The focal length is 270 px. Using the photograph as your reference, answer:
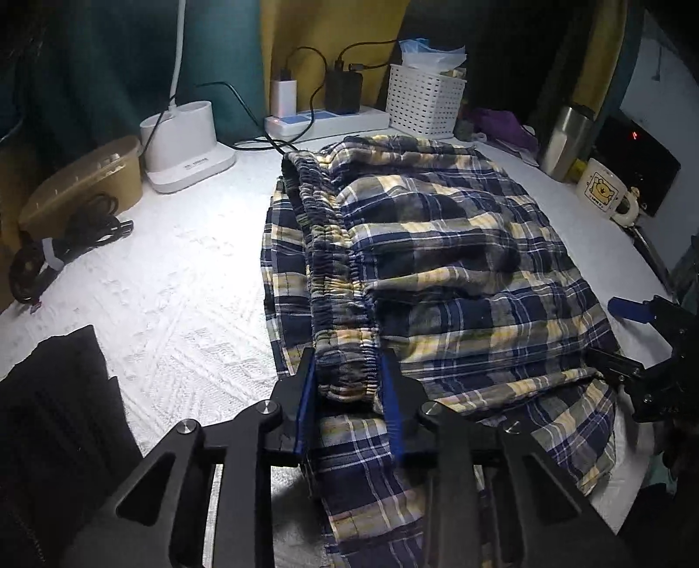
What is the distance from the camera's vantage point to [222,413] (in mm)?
109

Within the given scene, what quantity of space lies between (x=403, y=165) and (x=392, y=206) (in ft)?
0.18

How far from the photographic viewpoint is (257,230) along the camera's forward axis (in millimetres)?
193

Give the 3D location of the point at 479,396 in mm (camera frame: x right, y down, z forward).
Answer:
(62, 50, 108)

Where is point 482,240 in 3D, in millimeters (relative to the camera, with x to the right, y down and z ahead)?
(79, -29, 143)

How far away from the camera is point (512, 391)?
11.0cm

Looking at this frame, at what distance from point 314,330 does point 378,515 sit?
0.270 ft

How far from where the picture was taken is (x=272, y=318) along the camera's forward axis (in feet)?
0.47

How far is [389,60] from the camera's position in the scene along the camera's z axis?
0.30 meters

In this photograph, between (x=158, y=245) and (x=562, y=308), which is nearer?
(x=562, y=308)

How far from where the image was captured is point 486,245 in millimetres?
143

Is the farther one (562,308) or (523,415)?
(562,308)

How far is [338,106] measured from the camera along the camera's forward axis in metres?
0.32

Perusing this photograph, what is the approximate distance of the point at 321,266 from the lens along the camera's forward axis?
12.0cm

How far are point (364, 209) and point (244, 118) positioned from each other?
27.0 centimetres

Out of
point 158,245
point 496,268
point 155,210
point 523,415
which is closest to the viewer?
point 523,415

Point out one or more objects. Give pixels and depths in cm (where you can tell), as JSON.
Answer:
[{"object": "white basket", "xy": [424, 105], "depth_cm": 32.1}, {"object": "brown tub", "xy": [83, 188]}, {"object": "white textured cover", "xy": [184, 306], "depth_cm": 14.3}]

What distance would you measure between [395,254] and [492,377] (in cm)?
8.0
